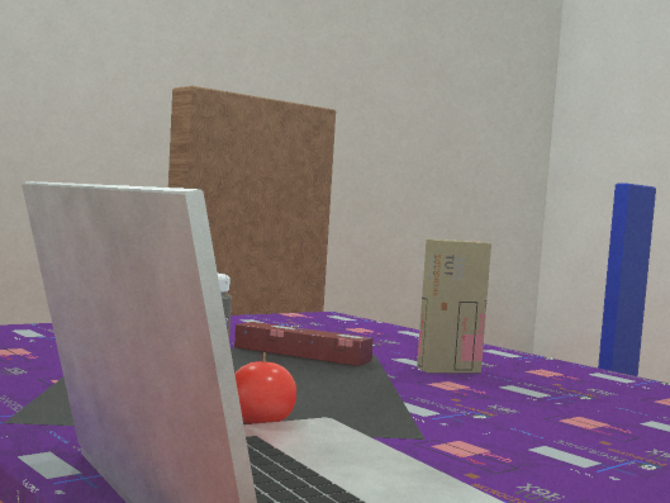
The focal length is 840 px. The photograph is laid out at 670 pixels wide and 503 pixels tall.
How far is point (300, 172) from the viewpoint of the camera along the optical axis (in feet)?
8.051

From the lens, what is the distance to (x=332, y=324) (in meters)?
1.516

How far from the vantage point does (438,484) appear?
61.8cm

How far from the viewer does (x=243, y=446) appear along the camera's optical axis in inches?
14.73

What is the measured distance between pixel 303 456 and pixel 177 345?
0.969 feet

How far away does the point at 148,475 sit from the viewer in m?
0.507

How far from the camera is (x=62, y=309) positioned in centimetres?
61.9

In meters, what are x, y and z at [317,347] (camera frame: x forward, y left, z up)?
(1.160, 0.025, -0.134)

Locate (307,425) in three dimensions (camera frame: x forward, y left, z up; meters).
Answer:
(0.767, 0.026, -0.159)

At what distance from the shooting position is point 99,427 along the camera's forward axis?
0.600 meters

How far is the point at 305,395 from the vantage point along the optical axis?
0.937 metres

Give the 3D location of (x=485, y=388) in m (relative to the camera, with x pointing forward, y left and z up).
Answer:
(1.037, -0.189, -0.171)

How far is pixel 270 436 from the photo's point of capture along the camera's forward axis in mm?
722
